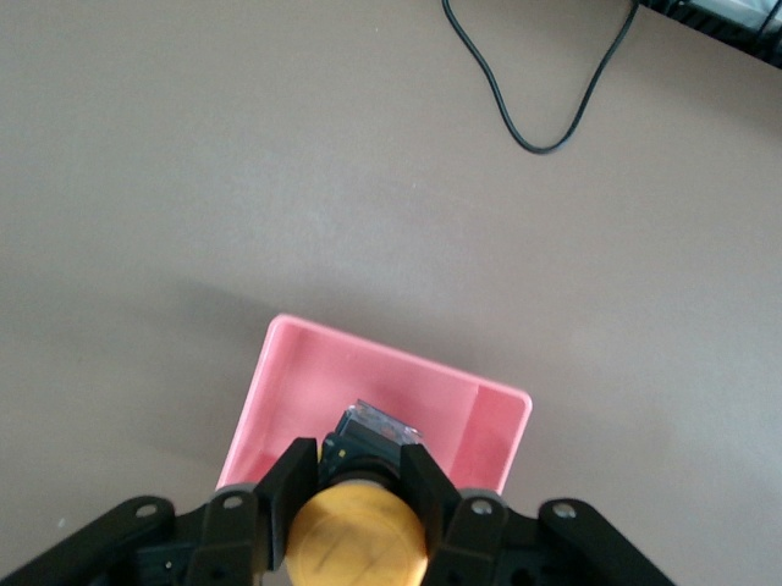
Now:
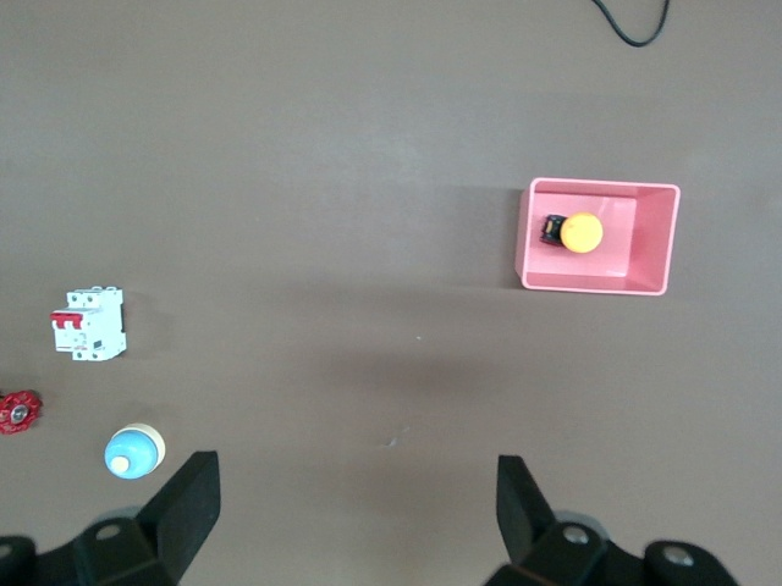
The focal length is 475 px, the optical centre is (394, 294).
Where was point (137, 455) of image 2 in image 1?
out of view
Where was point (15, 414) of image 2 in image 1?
out of view
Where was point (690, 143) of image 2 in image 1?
[579, 318]
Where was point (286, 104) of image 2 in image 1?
out of view
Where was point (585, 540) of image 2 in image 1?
on the gripper
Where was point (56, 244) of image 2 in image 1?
out of view
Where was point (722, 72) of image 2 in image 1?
[641, 229]
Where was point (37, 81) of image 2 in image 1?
out of view
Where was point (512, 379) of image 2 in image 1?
out of view
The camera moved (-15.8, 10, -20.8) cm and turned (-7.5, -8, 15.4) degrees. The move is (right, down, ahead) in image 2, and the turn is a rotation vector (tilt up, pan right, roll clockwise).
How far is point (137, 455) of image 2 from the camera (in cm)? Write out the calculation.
Match in image 1: out of view, so can't triangulate
Depth ~ 54.6 cm
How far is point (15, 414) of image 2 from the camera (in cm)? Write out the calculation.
Match in image 1: out of view, so can't triangulate
Depth ~ 54.5 cm
